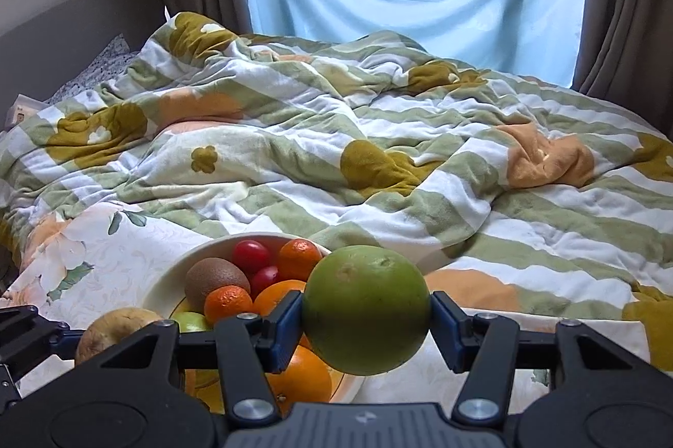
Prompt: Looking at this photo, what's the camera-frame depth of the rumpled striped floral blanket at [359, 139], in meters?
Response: About 0.725m.

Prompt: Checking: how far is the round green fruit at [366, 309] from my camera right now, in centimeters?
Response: About 11.5cm.

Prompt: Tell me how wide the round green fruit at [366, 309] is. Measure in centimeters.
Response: About 4.3cm.

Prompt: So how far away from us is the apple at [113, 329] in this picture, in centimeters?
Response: About 15.7cm.

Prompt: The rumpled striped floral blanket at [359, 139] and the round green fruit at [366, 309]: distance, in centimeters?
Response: About 63.1cm.

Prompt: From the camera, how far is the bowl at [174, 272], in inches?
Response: About 12.0in.

